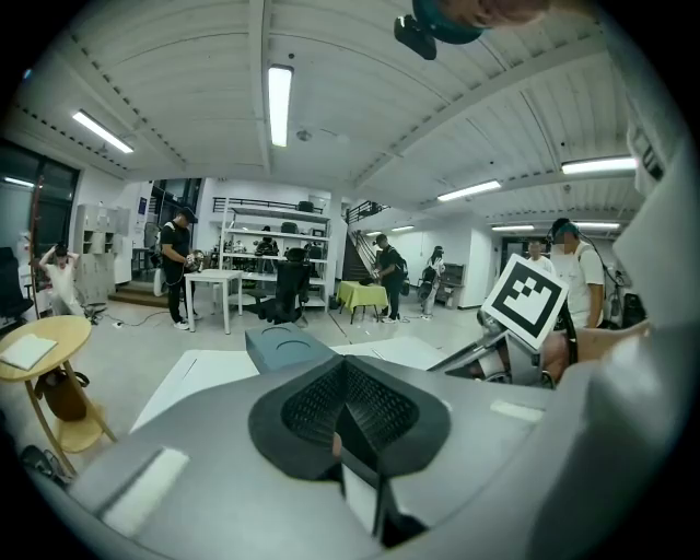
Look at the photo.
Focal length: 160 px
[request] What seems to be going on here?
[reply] Several people seem to be working with equipment at tables around a large room.
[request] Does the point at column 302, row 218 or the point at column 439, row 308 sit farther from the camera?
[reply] the point at column 439, row 308
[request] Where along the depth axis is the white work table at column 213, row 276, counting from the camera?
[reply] 172 cm
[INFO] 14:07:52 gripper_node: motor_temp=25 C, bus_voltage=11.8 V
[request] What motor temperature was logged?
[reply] The logged motor temperature was 25 C.
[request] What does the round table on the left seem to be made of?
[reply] It seems to be made of light-coloured wood.
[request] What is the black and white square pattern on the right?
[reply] A fiducial marker
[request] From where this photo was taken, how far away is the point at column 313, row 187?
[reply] 329 cm
